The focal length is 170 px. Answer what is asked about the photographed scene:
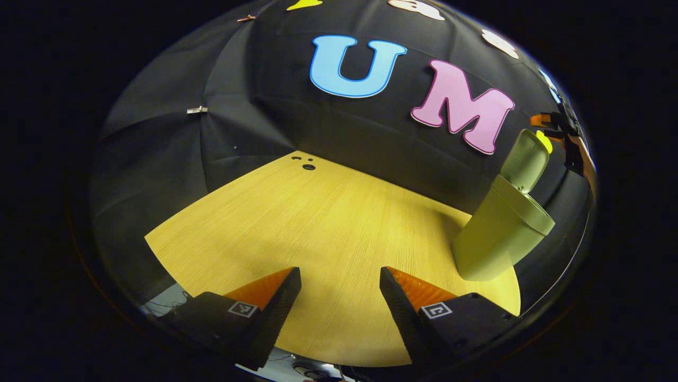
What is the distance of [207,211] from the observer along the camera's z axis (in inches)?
13.03

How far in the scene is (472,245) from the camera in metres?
0.33

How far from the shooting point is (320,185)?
1.917 feet

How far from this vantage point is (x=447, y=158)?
1.697 ft

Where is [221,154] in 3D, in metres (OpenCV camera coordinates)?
(-0.550, -0.227, 0.634)

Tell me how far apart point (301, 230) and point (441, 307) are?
0.35 meters

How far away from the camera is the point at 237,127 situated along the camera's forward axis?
609 mm

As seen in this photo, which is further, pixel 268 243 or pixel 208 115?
pixel 208 115

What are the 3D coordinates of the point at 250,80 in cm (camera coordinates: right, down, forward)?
(-39.0, -58.3, 50.1)

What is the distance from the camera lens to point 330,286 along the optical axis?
273mm

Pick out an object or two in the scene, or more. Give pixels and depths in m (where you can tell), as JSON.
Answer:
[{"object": "bare table", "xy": [318, 228], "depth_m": 0.403}, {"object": "bin", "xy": [498, 234]}]

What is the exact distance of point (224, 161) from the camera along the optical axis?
0.66 metres

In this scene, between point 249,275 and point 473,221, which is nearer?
point 249,275

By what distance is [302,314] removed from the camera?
20.8cm

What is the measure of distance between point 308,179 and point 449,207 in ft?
2.15

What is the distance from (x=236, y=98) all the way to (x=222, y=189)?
489 millimetres

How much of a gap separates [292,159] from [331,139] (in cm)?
20.3

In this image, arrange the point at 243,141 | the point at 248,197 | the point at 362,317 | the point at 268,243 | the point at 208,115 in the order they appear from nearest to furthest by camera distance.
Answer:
the point at 362,317 → the point at 268,243 → the point at 248,197 → the point at 208,115 → the point at 243,141
